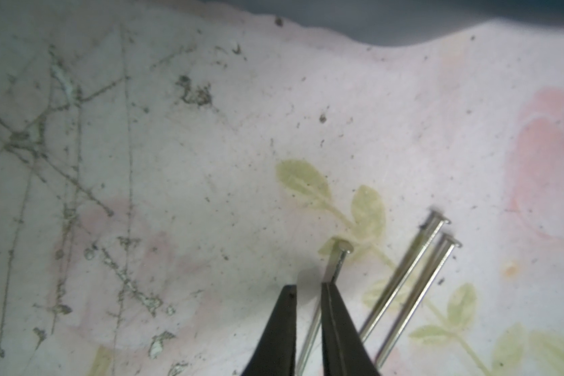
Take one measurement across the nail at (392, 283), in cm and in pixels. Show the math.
True span ≈ 6.1 cm
Endpoints: (363, 324), (442, 215)
Span in the image = √((442 − 363)² + (324 − 215)²) = 135 px
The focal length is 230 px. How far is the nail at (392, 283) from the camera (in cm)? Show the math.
Depth = focal length × true span ÷ span in the image = 230 × 6.1 ÷ 135 = 10.4 cm
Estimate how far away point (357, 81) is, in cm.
8.3
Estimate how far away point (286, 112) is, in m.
0.085
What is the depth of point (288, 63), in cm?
8.1
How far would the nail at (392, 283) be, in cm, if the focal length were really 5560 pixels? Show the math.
Depth = focal length × true span ÷ span in the image = 5560 × 6.1 ÷ 135 = 251.2 cm
